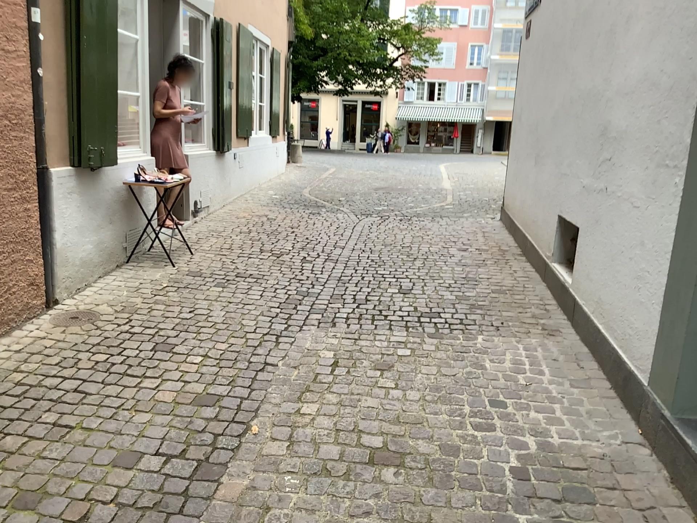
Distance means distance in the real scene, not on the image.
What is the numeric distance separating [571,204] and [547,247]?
0.79 metres

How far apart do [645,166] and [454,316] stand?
63.0 inches

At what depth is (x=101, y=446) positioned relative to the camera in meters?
2.31

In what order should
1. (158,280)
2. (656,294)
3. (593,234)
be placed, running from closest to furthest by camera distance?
(656,294) → (593,234) → (158,280)

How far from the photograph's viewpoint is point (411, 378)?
9.74 ft

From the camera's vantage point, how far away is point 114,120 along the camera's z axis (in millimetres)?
4070

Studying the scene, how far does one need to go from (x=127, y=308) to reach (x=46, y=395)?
1.18 meters

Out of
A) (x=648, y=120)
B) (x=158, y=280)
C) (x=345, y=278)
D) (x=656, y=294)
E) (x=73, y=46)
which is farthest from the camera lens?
(x=345, y=278)

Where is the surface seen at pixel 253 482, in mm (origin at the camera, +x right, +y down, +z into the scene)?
(-332, 815, 2139)

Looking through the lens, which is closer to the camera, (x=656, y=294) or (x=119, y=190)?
(x=656, y=294)

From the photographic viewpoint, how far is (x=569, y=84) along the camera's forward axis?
4320 millimetres

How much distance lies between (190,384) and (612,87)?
2816mm

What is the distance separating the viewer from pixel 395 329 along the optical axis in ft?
12.0

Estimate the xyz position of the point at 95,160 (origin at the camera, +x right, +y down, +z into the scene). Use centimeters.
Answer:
(-172, -70, 401)

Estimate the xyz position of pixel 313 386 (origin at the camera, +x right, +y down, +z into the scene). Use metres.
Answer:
(-0.15, 0.62, 2.87)

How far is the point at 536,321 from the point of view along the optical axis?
3842mm

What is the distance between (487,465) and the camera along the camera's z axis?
2.27 metres

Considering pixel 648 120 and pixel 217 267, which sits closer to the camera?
pixel 648 120

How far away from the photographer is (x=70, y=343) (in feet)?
10.5

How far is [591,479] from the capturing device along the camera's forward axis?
7.21 feet

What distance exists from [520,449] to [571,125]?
263 cm

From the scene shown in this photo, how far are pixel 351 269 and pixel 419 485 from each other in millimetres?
2910

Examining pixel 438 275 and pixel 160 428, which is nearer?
pixel 160 428
